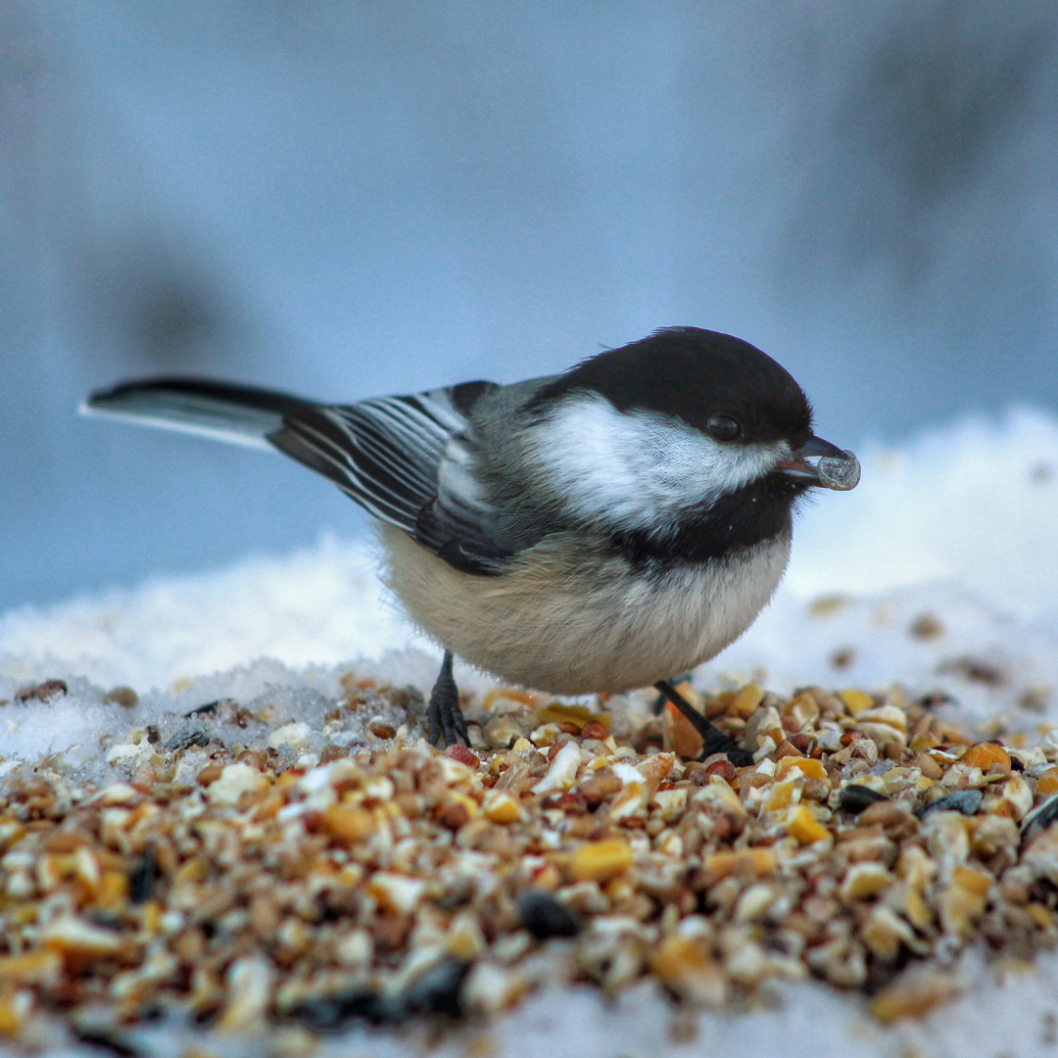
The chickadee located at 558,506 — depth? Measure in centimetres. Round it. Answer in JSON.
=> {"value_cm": 25}
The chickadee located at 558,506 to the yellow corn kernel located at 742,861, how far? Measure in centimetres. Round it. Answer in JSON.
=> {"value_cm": 7}
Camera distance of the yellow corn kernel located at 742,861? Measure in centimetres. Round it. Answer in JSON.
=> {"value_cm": 20}
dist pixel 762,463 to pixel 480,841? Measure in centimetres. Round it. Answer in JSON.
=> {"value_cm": 8}
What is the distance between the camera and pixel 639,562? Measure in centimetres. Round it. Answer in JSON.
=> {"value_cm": 25}
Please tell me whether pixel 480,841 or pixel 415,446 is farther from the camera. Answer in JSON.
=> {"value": "pixel 415,446"}
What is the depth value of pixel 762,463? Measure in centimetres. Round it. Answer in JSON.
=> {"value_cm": 24}
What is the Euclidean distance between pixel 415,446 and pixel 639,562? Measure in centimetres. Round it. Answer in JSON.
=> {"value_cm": 6}
